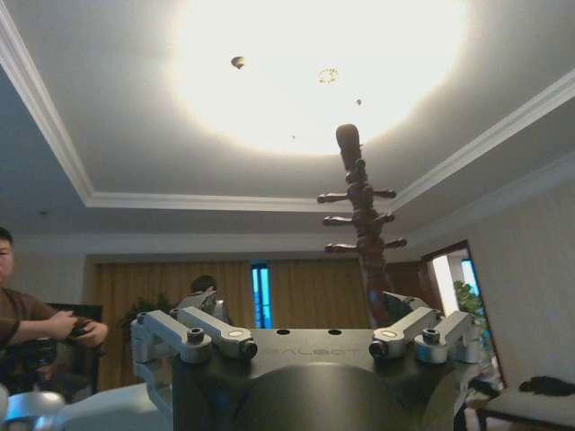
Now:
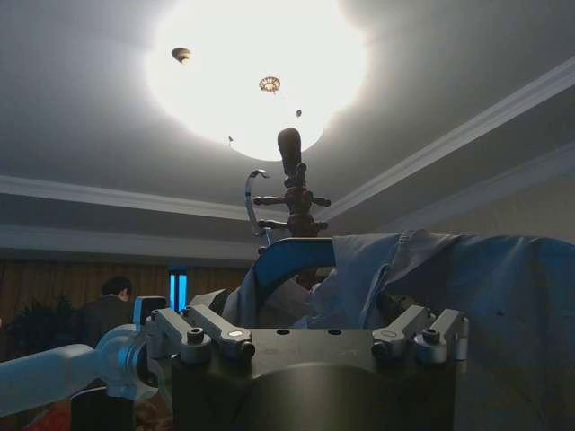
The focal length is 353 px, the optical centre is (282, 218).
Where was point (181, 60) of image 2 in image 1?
[239, 67]
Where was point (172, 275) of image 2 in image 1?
[255, 269]
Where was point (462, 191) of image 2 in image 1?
[560, 158]
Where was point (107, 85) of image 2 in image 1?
[177, 102]
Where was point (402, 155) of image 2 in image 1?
[482, 128]
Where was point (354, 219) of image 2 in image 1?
[433, 201]
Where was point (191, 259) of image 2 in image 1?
[270, 253]
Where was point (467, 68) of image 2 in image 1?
[555, 18]
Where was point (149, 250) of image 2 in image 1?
[231, 247]
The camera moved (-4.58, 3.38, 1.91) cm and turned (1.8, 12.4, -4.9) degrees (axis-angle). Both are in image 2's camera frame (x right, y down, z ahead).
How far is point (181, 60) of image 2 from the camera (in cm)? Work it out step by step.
Match in image 1: (239, 67)
Lens distortion: small
Without the rotation = (239, 67) rotated by (-1.8, -12.4, 4.9) degrees = (173, 67)
Shift in x = 173 - 181 = -8 px, too small to triangulate
Depth ≈ 193.4 cm
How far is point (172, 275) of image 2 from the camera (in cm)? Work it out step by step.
Match in image 1: (255, 269)
Lens distortion: small
Without the rotation = (255, 269) rotated by (-1.8, -12.4, 4.9) degrees = (170, 277)
Shift in x = 170 - 172 = -2 px, too small to triangulate
Depth ≈ 504.0 cm
